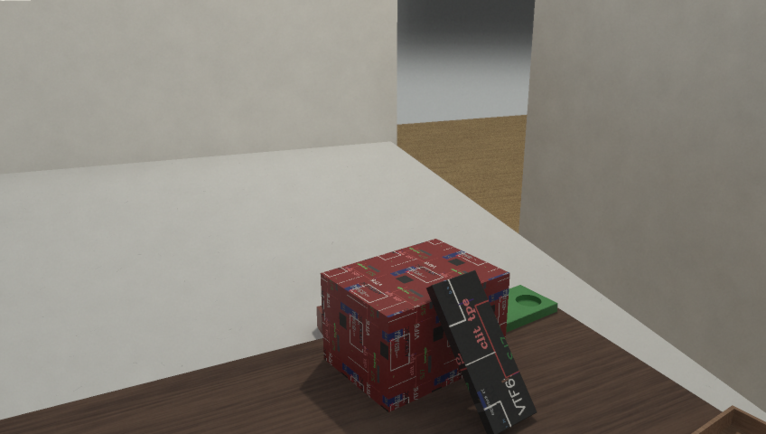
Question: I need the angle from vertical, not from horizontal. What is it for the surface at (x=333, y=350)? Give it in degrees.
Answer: Around 0°.

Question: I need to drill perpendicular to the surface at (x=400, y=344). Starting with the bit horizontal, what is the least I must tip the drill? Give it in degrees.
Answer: Around 0°.

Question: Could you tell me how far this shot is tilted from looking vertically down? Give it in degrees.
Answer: Around 70°.

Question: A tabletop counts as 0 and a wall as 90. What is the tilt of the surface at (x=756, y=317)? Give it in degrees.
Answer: Around 90°.

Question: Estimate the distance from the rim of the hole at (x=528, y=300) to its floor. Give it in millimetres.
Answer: Around 6 millimeters.

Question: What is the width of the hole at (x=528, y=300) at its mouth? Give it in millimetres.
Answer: Around 24 millimeters.

